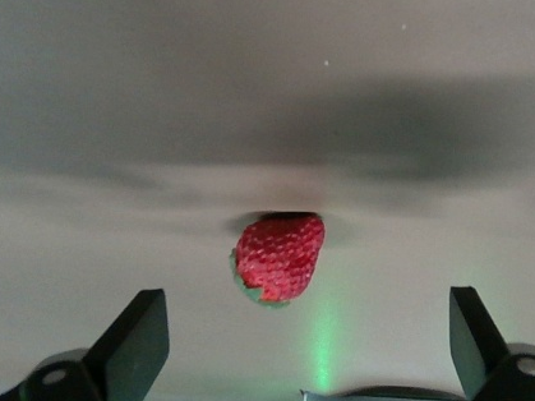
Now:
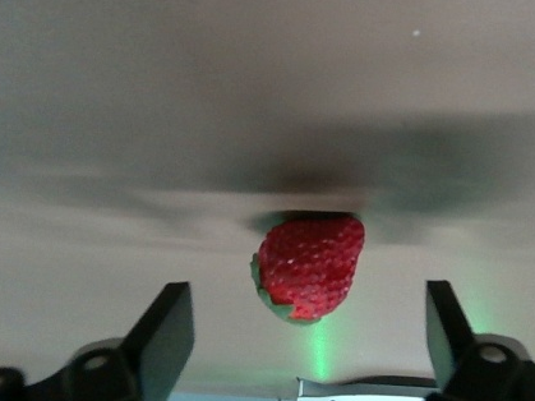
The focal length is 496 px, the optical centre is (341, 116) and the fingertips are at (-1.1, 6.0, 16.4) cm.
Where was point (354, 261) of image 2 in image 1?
[314, 252]
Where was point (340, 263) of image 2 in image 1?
[301, 253]
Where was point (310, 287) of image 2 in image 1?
[275, 273]
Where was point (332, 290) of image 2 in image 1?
[294, 275]
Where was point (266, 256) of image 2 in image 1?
[241, 248]
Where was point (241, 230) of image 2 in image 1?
[221, 230]
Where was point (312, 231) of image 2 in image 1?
[278, 227]
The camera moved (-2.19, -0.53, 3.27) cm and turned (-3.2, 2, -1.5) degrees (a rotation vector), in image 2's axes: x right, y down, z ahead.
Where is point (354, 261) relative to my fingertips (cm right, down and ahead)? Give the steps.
Match in image 1: (314, 252)
Lens distortion: small
Without the rotation = (314, 252) rotated by (3.2, -2, 1.5) degrees = (294, 222)
Disparity in x = 294 - 354 = -60 px
Pixels from centre = 294 - 341 = -47 px
Depth = (focal length * move right - pixels from centre * move ahead) / disparity = (496 * (-2.19) - (-47) * 3.27) / (-60) = (-1086.24 - (-153.69)) / (-60) = -932.55 / (-60) = 15.5 cm
Right of the camera = (x - centre x) * depth / focal length = (354 - 341) * 15.5 / 496 = 0.4 cm
Down from the camera = (y - centre y) * depth / focal length = (261 - 116) * 15.5 / 496 = 4.5 cm
From the fingertips = (right, down, depth) - fingertips = (0.4, 4.5, 15.5) - (-1.1, 6.0, 16.4) = (1.5, -1.5, -0.9) cm
Between the fingers? maybe
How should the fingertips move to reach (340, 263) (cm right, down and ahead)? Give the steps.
Match in image 1: (301, 253)
Lens distortion: small
Without the rotation = (301, 253) rotated by (3.2, -2, 1.5) degrees = (281, 223)
Disparity in x = 281 - 340 = -59 px
Pixels from centre = 281 - 341 = -60 px
Depth = (focal length * move right - pixels from centre * move ahead) / disparity = (496 * (-2.19) - (-60) * 3.27) / (-59) = (-1086.24 - (-196.2)) / (-59) = -890.04 / (-59) = 15.1 cm
Right of the camera = (x - centre x) * depth / focal length = (340 - 341) * 15.1 / 496 = 0.0 cm
Down from the camera = (y - centre y) * depth / focal length = (263 - 116) * 15.1 / 496 = 4.5 cm
From the fingertips = (right, down, depth) - fingertips = (0.0, 4.5, 15.1) - (-1.1, 6.0, 16.4) = (1.1, -1.5, -1.3) cm
Between the fingers? maybe
